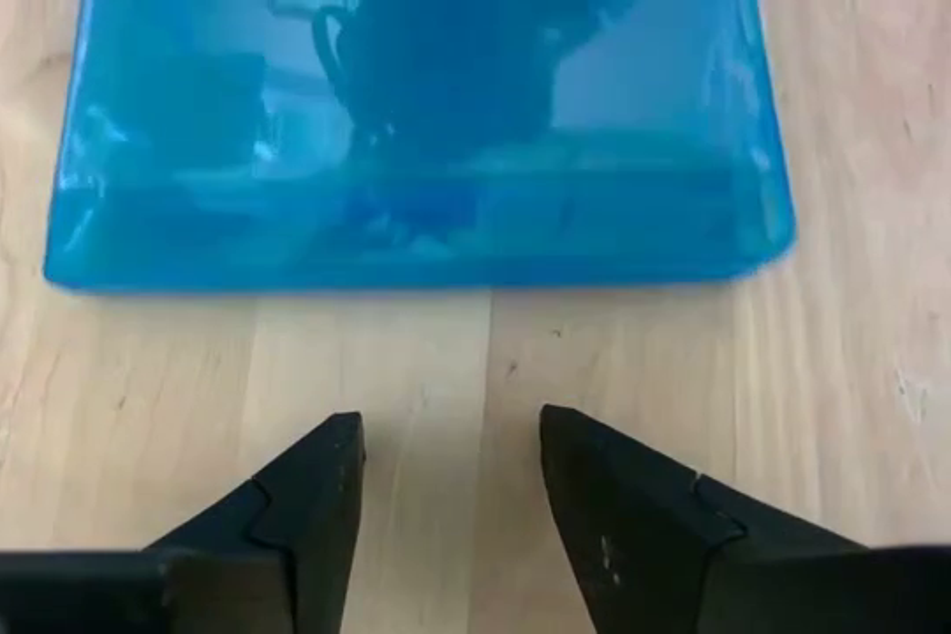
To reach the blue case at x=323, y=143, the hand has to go left.
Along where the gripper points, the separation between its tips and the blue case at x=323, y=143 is 0.018 meters.
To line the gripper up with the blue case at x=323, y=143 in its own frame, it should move 0.024 meters left and 0.050 meters up.
